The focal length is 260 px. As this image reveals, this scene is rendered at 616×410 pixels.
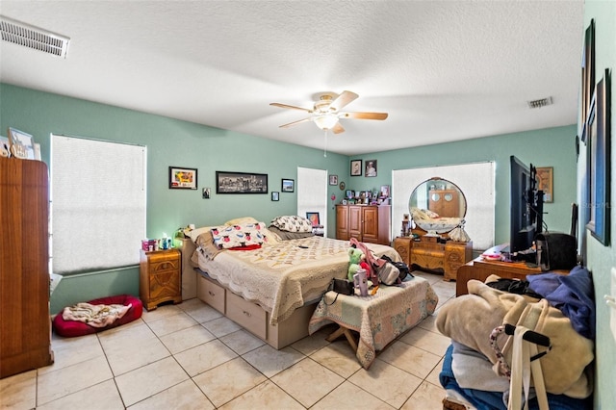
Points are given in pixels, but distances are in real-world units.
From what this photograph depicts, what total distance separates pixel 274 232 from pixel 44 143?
2995 mm

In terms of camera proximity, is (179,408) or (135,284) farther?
(135,284)

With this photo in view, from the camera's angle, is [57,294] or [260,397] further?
[57,294]

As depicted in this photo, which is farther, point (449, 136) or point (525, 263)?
point (449, 136)

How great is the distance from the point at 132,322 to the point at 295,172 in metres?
3.55

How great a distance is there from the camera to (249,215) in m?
4.62

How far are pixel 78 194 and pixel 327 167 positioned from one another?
4377mm

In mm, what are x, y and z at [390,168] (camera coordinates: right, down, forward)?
(1802, -790, 5789)

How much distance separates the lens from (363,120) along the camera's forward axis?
12.2 ft

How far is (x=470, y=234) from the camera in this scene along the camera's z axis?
187 inches

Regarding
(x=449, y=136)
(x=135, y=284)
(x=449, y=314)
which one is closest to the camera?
(x=449, y=314)

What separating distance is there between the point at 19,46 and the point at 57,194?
1553mm

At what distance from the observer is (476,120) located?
3639 mm

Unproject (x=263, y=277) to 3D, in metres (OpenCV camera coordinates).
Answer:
(-0.43, 0.70, 2.56)

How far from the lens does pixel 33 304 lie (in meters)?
2.09

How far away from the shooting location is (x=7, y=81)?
8.52 ft

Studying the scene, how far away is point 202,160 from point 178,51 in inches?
85.2

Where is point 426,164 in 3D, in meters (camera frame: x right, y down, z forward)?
(2.36, -0.81, 5.24)

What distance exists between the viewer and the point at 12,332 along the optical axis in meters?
2.01

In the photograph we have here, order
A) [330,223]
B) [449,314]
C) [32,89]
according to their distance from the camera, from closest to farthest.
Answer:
[449,314]
[32,89]
[330,223]

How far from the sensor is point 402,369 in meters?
2.18

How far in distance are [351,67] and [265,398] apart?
2641 millimetres

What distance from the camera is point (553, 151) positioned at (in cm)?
391
